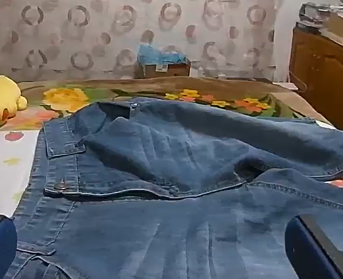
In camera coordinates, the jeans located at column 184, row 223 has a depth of 34 centimeters.
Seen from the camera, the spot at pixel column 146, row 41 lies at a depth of 215 centimeters.
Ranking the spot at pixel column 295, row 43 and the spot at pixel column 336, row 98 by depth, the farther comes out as the spot at pixel column 295, row 43.
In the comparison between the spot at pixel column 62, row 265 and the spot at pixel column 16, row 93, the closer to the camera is the spot at pixel column 62, row 265.
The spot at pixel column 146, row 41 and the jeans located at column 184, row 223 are 198 centimeters apart.
